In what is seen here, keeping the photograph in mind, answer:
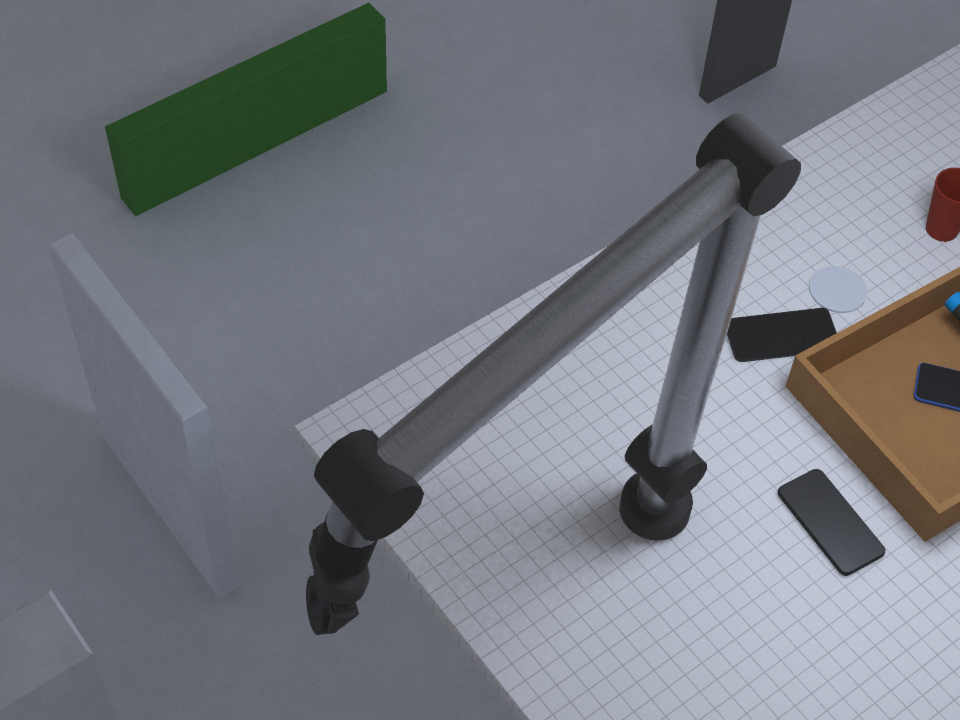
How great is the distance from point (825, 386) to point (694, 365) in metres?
0.418

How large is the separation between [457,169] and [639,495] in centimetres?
178.2

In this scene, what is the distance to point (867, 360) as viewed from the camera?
7.785ft

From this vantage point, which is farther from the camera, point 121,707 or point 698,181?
point 121,707

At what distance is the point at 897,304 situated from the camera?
92.27 inches

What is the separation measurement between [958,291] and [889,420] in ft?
0.841

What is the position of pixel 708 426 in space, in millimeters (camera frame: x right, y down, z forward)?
(322, 94, 2300)

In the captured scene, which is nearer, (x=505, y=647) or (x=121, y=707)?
(x=505, y=647)

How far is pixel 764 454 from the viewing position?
2.276m

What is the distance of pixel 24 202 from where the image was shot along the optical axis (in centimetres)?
371.6

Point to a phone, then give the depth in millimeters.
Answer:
(778, 333), 2390 millimeters

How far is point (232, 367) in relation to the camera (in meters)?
3.465

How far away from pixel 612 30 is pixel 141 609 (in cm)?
190.7

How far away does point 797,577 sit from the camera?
2164 millimetres

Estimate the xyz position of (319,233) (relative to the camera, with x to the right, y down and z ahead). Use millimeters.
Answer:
(-363, -286, 3689)

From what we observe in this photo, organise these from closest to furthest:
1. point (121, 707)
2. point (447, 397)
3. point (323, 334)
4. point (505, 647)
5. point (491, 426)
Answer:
1. point (447, 397)
2. point (505, 647)
3. point (491, 426)
4. point (121, 707)
5. point (323, 334)

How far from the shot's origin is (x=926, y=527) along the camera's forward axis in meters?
2.182

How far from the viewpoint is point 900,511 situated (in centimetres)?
222.1
